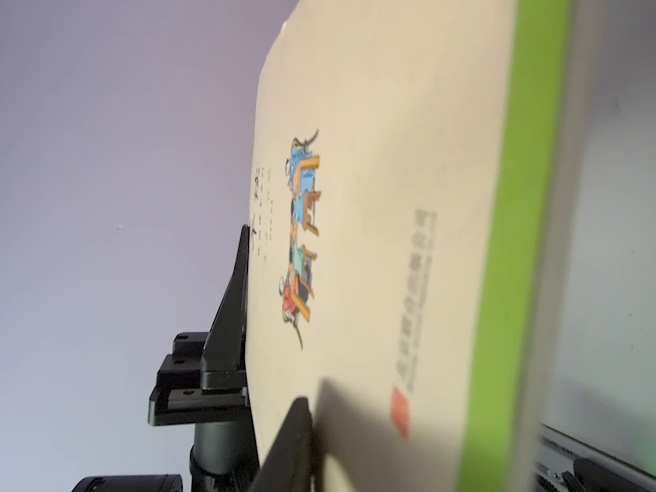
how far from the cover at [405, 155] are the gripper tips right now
The fingertips are 6.7 cm from the cover at [405, 155].
